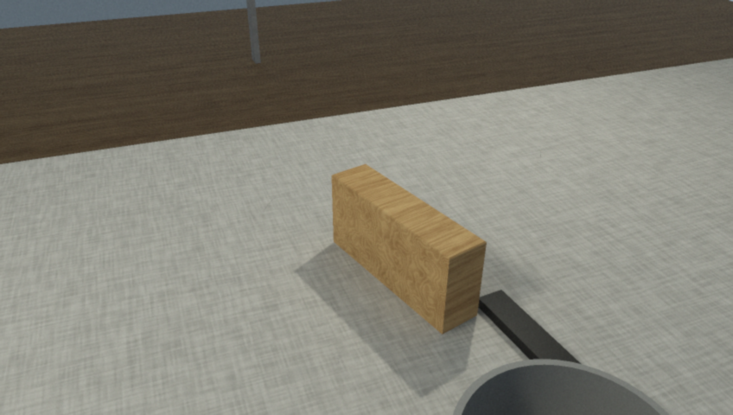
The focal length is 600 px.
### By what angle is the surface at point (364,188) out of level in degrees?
0

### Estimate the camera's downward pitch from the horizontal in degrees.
32

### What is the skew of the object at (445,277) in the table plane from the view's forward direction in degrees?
36

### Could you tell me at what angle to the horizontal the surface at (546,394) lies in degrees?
88

